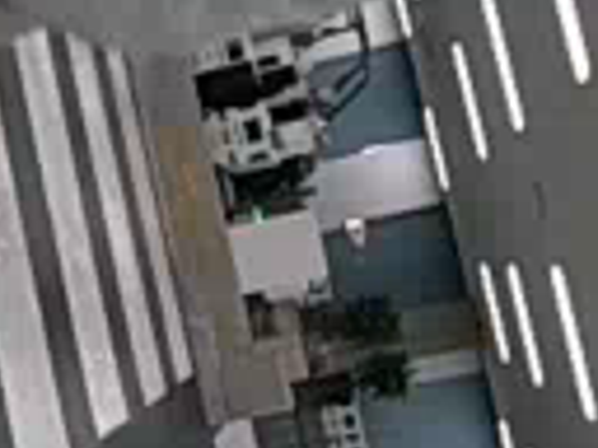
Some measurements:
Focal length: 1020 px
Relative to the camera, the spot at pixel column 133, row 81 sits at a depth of 6.65 m.
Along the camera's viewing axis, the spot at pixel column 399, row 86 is 15.52 m out.
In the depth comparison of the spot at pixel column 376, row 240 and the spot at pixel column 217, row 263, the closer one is the spot at pixel column 217, row 263.
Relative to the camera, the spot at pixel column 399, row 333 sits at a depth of 15.12 m.
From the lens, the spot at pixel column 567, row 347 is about 8.88 m away.
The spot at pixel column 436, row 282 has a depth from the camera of 15.25 m.
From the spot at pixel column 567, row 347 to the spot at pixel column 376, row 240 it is 6.61 m.
